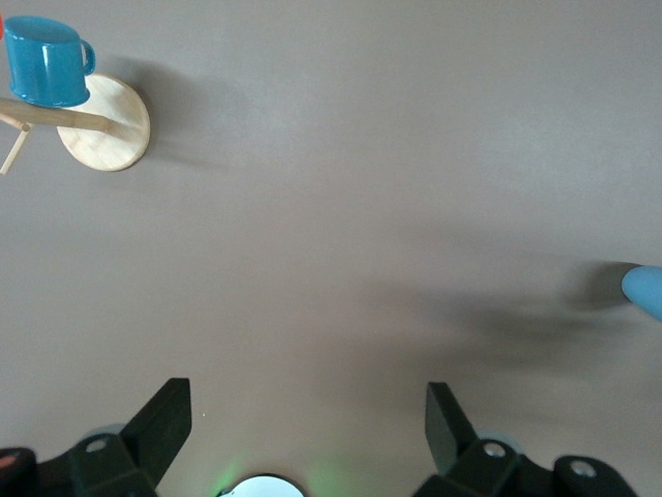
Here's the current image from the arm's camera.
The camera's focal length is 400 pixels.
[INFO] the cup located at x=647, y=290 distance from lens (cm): 54.5
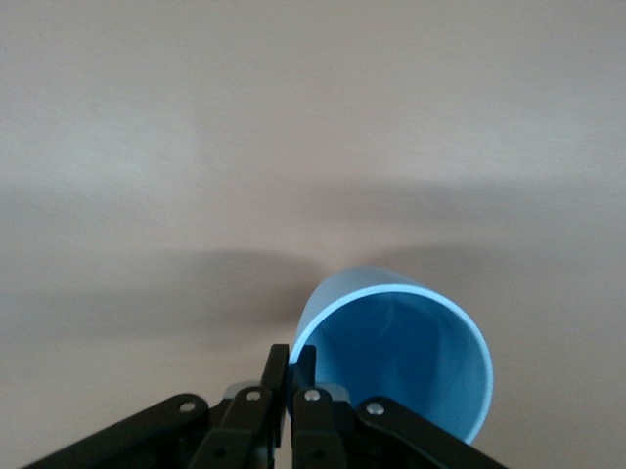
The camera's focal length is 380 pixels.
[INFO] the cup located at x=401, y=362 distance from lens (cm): 21.3
